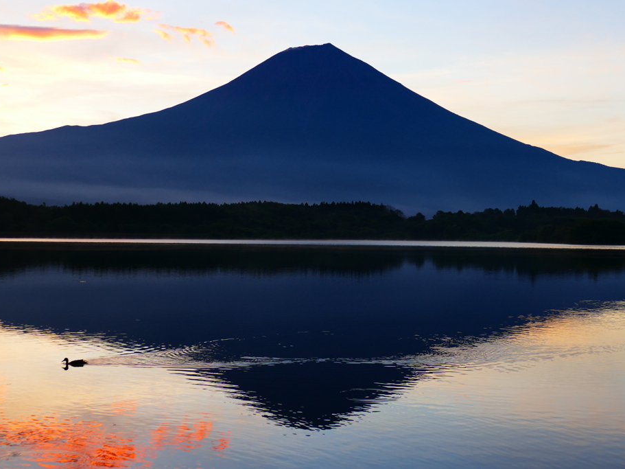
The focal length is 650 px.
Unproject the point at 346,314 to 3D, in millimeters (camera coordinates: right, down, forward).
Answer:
(1848, 4325, 34887)

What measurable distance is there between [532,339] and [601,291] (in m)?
24.7

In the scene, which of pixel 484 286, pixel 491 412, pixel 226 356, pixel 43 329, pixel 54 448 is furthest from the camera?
pixel 484 286

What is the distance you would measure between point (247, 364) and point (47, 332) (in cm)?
1150

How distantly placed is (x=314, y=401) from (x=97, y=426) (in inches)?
225

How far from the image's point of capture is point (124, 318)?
33.0 meters

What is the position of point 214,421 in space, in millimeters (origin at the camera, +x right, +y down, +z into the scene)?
(-2446, 4673, 16200)

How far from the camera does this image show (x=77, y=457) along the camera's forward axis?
45.2 ft

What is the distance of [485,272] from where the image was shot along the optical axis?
66618mm

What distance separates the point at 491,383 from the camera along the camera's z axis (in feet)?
65.0

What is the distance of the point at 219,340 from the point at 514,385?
12.2 metres

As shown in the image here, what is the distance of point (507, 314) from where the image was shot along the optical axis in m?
36.1

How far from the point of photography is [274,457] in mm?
13939

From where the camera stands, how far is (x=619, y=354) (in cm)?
2474

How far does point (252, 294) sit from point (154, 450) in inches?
1169

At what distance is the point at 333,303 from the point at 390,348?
48.3 feet

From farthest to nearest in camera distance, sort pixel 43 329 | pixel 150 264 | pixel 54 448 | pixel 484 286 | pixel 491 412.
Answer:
pixel 150 264 > pixel 484 286 > pixel 43 329 > pixel 491 412 > pixel 54 448

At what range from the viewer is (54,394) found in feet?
60.0

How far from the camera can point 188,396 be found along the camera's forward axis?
1821cm

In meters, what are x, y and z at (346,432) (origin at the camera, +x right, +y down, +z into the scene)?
(0.81, 4.73, 15.52)

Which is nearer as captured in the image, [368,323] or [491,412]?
[491,412]

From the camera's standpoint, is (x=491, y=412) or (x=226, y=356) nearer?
(x=491, y=412)
